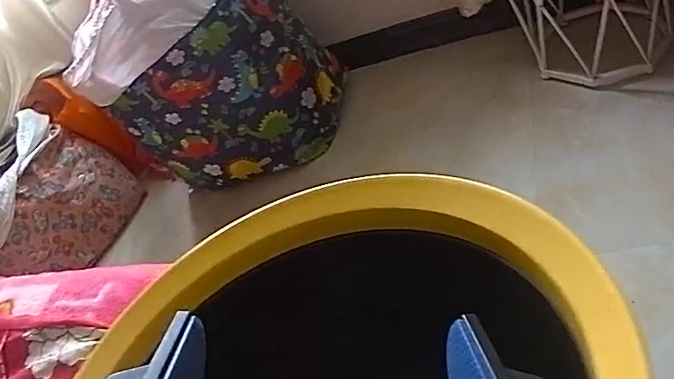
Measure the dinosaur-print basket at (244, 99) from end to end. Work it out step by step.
Physical size ~ 49.8 cm
Endpoints: (180, 178), (298, 20)
Size in the image = sqrt((298 - 180)**2 + (178 - 20)**2) = 197 px
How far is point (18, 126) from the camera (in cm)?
142.3
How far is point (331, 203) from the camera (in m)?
0.28
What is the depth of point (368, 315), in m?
0.29
